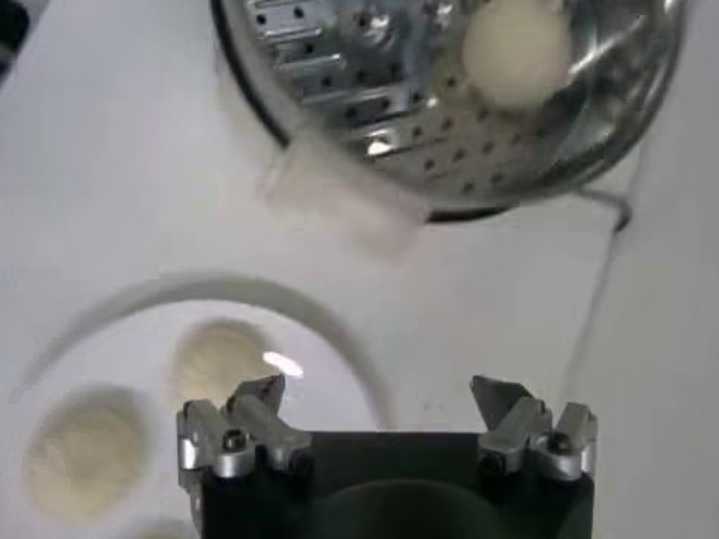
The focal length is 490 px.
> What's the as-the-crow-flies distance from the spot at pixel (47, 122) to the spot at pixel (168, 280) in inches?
6.2 in
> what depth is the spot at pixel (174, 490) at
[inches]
15.4 in
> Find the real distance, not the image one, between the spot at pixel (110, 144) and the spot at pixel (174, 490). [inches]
11.3 in
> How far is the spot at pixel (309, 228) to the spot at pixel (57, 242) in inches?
8.0 in
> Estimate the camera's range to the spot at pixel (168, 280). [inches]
16.0 in
